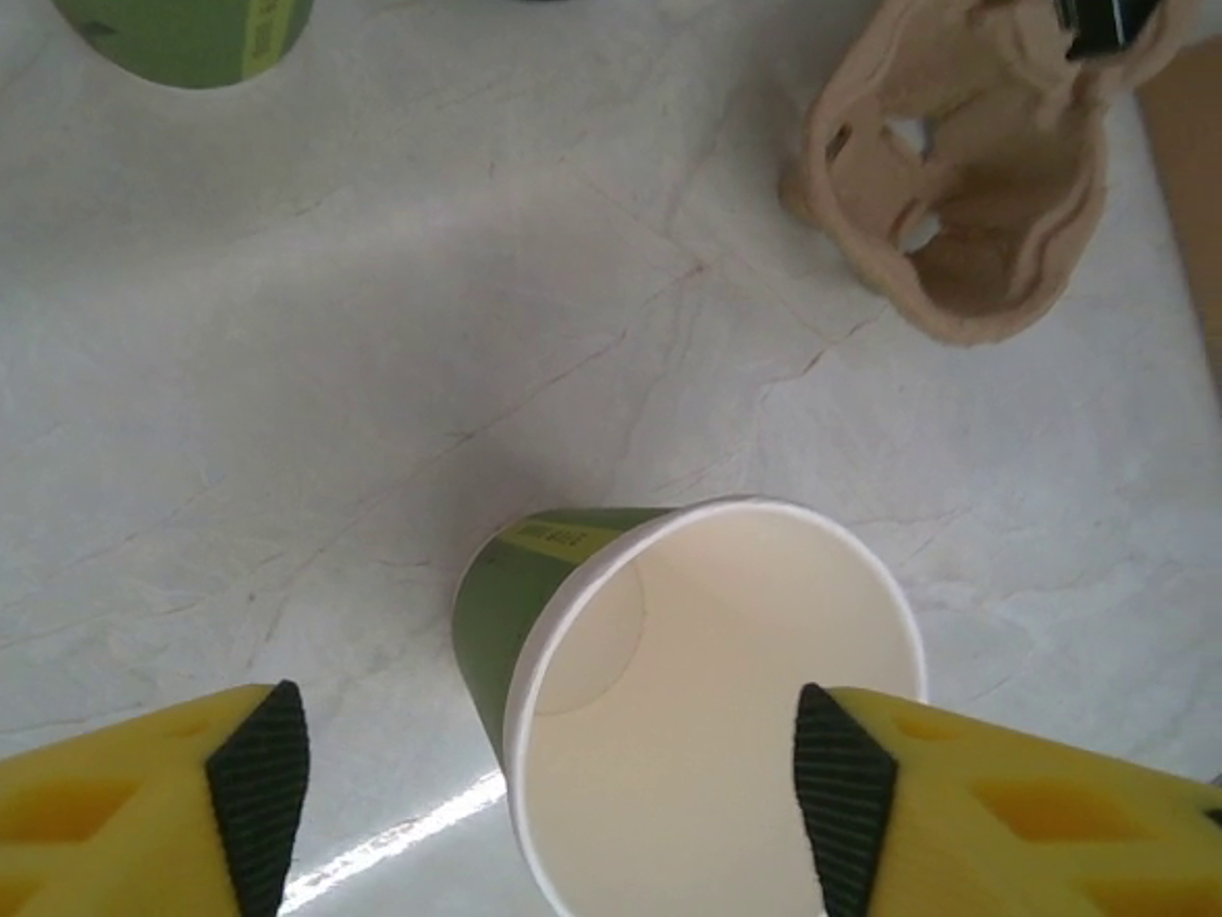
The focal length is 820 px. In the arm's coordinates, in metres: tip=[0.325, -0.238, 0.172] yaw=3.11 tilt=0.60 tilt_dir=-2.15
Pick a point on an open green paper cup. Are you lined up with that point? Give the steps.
Open green paper cup: pixel (693, 751)
Going straight down, the gripper lands at: (370, 569)
Error right in the image ≈ 0.076 m
Error up in the image ≈ -0.046 m
Image right, in the arm's axes = (cos(yaw), sin(yaw)) = (cos(3.11), sin(3.11)) = (-1.000, 0.032)
Image up, in the arm's axes = (-sin(yaw), cos(yaw)) = (-0.032, -1.000)
Move = error right * image right + error up * image up = 0.076 * (-1.000, 0.032) + (-0.046) * (-0.032, -1.000) = (-0.075, 0.048) m
Target = tip + move = (0.325, -0.238) + (-0.075, 0.048) = (0.250, -0.190) m
Distance to move = sqrt((-0.075)^2 + 0.048^2) = 0.089 m
Lined up (within 0.02 m)? 0.089 >= 0.02, so no
